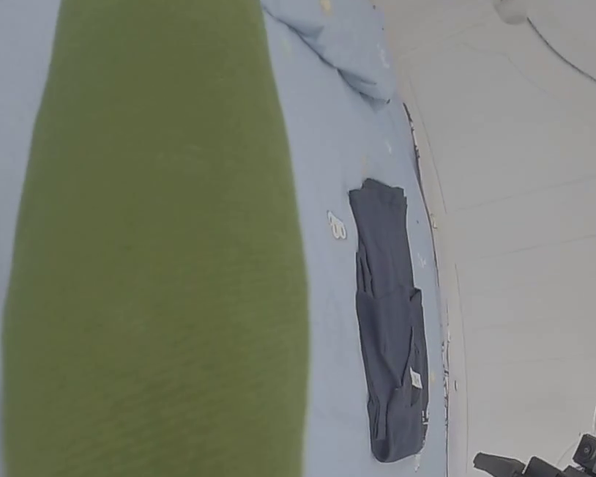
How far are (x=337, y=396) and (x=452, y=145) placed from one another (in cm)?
87.3

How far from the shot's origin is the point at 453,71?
113.3 centimetres

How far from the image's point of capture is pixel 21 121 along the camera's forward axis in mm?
198

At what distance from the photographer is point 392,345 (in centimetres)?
56.5

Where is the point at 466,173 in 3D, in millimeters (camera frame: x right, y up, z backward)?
(443, 179, -1046)

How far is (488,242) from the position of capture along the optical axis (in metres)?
0.960

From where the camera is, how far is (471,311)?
3.051ft

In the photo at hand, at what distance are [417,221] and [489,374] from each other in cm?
37.9

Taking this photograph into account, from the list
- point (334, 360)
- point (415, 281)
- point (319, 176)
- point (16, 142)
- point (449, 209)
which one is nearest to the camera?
point (16, 142)

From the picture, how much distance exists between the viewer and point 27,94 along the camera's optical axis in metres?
0.206

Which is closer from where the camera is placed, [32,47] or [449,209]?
[32,47]

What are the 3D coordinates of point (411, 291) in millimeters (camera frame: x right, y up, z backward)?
(203, -87, -705)

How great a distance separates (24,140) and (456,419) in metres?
0.974

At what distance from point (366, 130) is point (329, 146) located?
0.222m

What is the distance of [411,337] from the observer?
63.4 cm

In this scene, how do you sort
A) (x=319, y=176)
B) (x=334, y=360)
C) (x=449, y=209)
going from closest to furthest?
(x=334, y=360) → (x=319, y=176) → (x=449, y=209)

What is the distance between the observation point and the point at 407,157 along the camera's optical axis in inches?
39.19

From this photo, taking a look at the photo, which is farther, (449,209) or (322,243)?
(449,209)

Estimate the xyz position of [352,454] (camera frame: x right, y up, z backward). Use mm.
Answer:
(81, -251, -427)

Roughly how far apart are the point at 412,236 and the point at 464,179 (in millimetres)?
318

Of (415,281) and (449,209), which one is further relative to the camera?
(449,209)

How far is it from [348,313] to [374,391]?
0.111m

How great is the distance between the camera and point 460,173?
105.4cm
